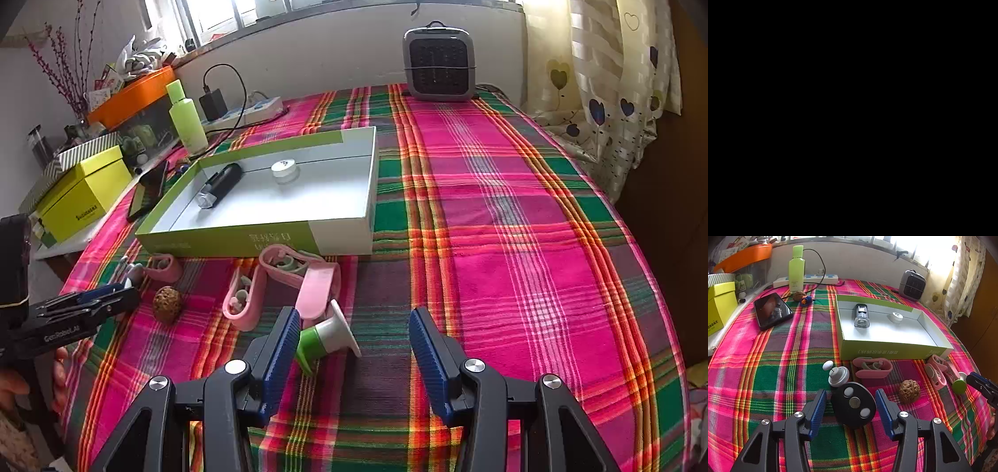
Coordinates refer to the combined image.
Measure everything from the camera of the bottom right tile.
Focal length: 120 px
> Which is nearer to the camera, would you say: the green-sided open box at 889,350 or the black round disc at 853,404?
The black round disc
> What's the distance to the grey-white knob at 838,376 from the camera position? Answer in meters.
Roughly 0.120m
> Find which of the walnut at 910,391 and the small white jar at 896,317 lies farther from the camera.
The small white jar
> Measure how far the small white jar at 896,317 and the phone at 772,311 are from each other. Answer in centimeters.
Roughly 26.7cm
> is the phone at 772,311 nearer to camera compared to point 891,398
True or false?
False
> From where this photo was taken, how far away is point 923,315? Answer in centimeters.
Roughly 27.4cm
